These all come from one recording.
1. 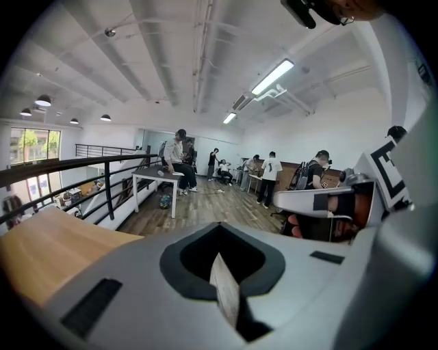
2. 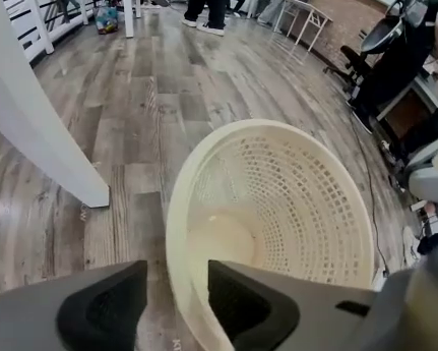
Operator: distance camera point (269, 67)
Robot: 1.05 m
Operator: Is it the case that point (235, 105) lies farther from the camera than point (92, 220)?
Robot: yep
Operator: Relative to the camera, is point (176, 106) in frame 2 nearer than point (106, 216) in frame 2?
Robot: nope
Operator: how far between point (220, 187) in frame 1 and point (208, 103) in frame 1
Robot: 3.74 m
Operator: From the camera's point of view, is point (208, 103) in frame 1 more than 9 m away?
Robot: nope
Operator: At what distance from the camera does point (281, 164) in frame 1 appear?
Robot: 3.02 m
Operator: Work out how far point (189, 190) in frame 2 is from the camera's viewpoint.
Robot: 0.12 m
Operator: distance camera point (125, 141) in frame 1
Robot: 4.08 m
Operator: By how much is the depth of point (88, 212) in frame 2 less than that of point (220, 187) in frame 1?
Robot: 3.95 m
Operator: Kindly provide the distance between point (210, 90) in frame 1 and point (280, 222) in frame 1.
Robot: 4.58 m
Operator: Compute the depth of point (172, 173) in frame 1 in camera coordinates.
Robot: 1.88 m
